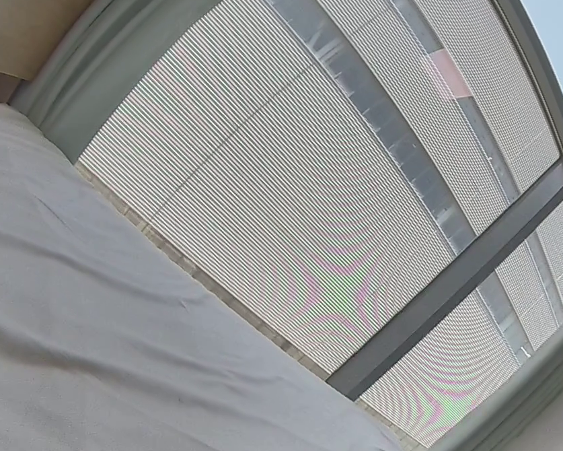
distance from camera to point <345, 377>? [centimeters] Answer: Roughly 141.9 centimeters.
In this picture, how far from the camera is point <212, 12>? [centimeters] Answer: Close to 110.8 centimeters.
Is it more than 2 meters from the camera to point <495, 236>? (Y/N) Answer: N.
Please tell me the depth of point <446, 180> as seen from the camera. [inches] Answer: Roughly 54.4 inches from the viewpoint.
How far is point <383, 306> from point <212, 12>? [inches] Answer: Somewhere around 51.0 inches.
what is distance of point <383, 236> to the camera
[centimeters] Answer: About 138.7 centimeters from the camera.
